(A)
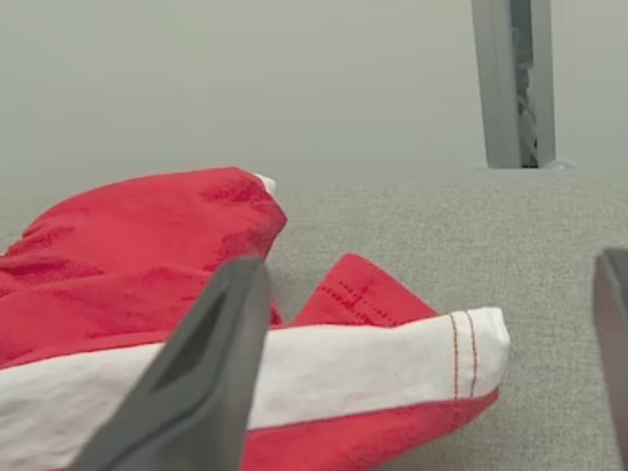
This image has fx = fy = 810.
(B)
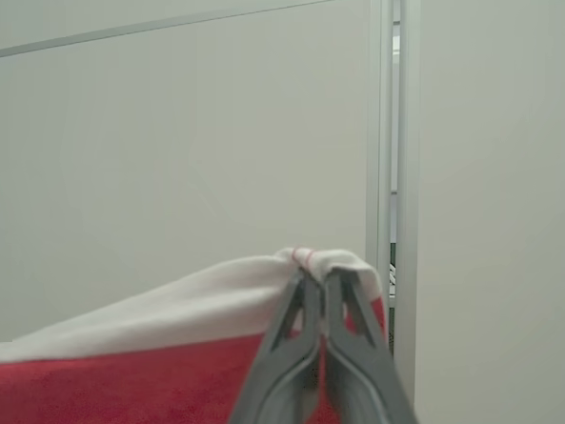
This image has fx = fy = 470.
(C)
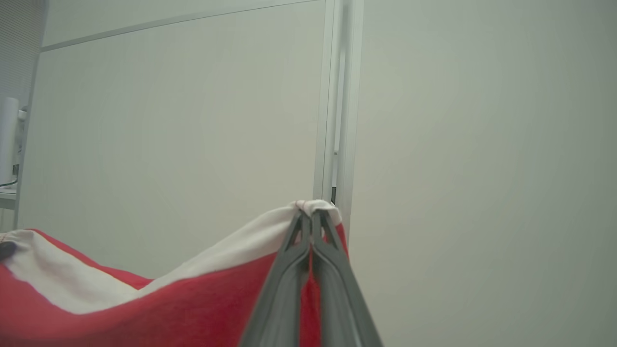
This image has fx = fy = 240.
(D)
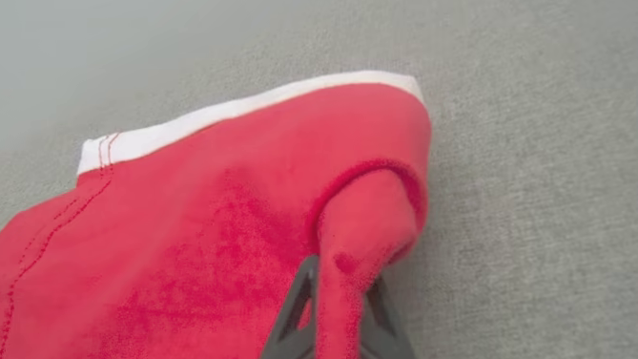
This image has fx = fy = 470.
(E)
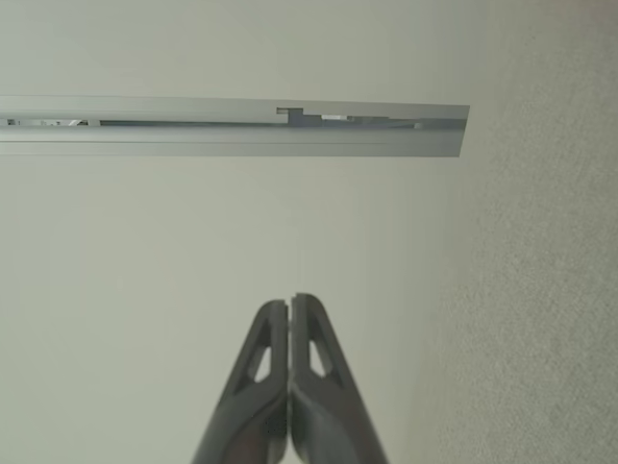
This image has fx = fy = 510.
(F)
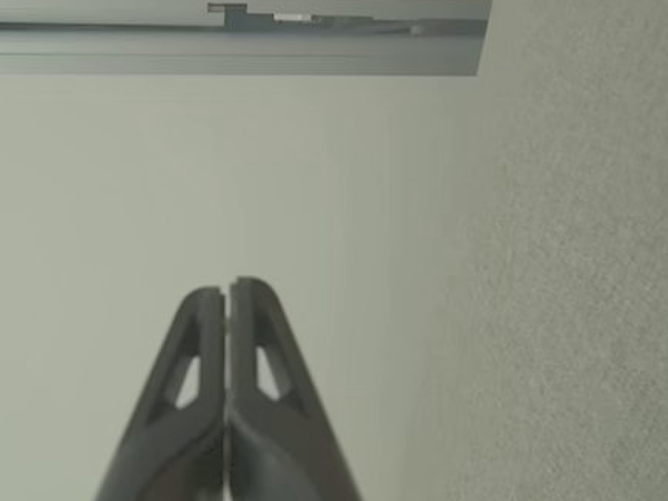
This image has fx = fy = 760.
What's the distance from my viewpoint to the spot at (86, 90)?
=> About 67.3 centimetres
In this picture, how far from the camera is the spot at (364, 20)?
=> About 68.5 centimetres
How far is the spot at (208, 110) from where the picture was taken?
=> About 69.8 centimetres
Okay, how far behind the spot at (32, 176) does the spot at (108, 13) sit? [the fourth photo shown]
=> About 31.0 centimetres
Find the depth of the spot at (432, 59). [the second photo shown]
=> About 72.2 centimetres
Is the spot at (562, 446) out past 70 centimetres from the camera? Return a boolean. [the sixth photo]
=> False
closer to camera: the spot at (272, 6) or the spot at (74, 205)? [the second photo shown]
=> The spot at (272, 6)
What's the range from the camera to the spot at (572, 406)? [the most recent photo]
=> About 28.2 centimetres
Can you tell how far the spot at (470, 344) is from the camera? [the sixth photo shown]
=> About 38.7 centimetres
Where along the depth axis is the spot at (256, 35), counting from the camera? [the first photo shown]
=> About 80.2 centimetres
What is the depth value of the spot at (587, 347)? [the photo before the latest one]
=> About 21.7 centimetres
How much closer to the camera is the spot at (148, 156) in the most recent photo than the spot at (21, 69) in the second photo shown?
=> 28.3 centimetres
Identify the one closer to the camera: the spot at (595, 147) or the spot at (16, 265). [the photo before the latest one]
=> The spot at (595, 147)
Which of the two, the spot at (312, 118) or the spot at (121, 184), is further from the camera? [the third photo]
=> The spot at (121, 184)
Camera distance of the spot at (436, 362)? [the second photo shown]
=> About 64.6 centimetres
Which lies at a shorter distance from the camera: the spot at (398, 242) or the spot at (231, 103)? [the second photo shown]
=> The spot at (398, 242)
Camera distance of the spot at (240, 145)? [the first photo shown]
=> About 86.2 centimetres
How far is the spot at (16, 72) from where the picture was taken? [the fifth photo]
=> About 64.2 centimetres
